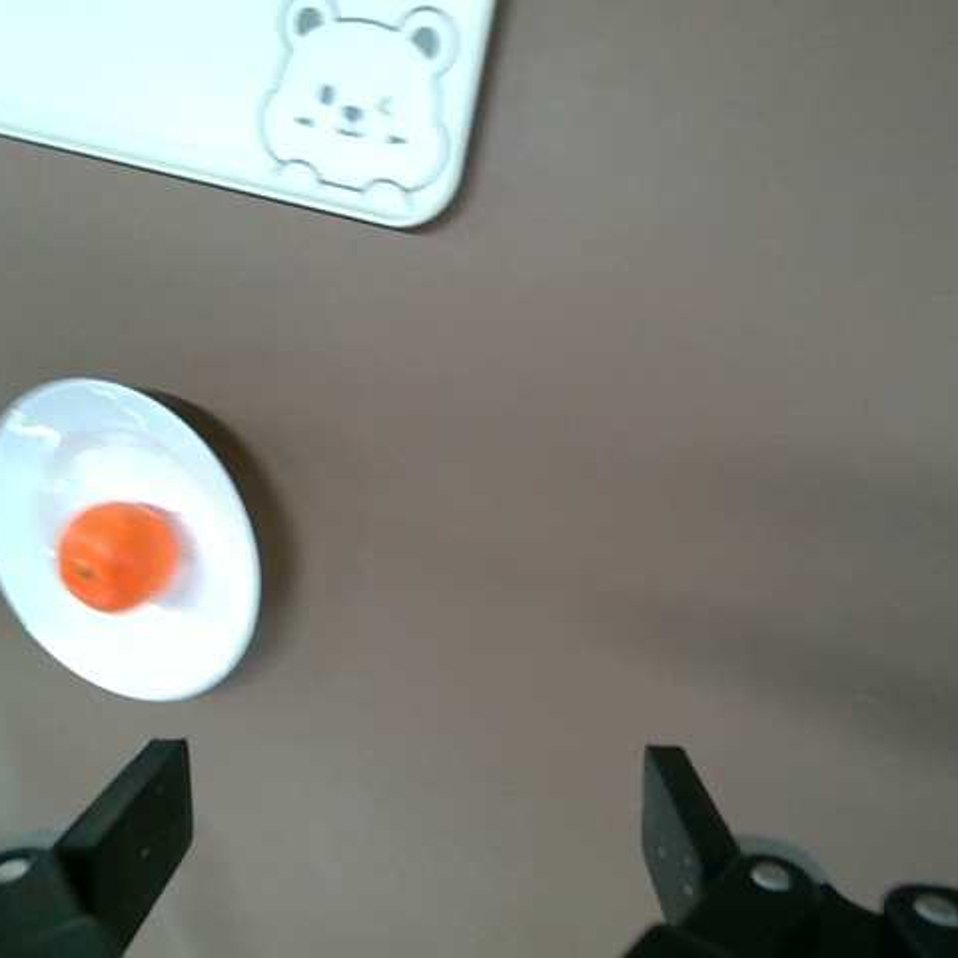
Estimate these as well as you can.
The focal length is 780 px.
the orange sideways correction: Left: 209 mm.
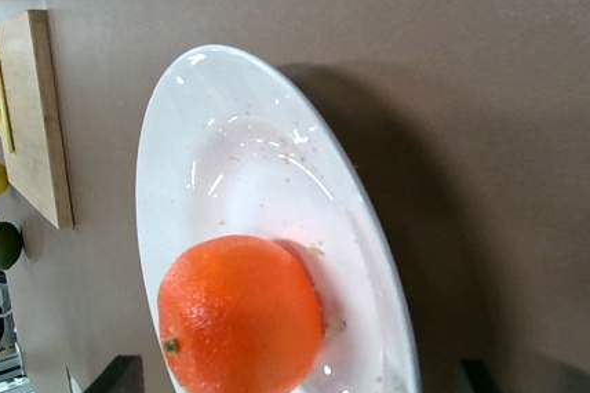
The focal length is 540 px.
the orange at (240, 312) sideways correction: Left: 26 mm.
